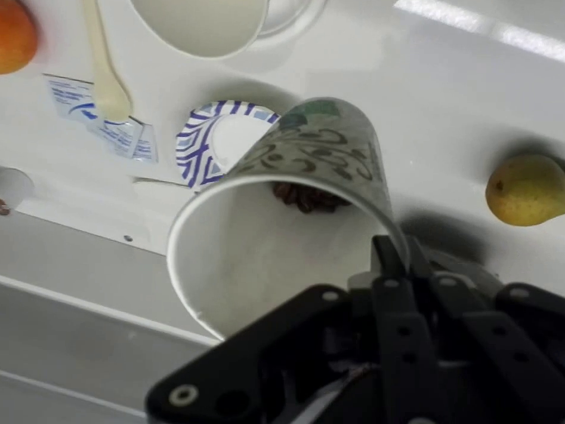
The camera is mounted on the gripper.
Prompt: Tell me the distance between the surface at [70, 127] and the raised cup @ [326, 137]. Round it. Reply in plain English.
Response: distance from the surface at [70, 127] to the raised cup @ [326, 137] is roughly 42cm

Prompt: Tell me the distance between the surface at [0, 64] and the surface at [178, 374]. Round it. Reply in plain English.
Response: distance from the surface at [0, 64] to the surface at [178, 374] is roughly 41cm

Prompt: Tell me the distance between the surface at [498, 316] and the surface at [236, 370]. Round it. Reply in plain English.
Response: distance from the surface at [498, 316] to the surface at [236, 370] is roughly 6cm

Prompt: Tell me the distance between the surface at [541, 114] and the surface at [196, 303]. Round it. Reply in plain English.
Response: distance from the surface at [541, 114] to the surface at [196, 303] is roughly 33cm

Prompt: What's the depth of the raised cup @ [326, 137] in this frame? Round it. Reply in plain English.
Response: Along the camera's viewing axis, the raised cup @ [326, 137] is 17cm out.

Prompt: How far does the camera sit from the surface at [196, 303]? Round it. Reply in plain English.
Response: The camera is separated from the surface at [196, 303] by 17cm.

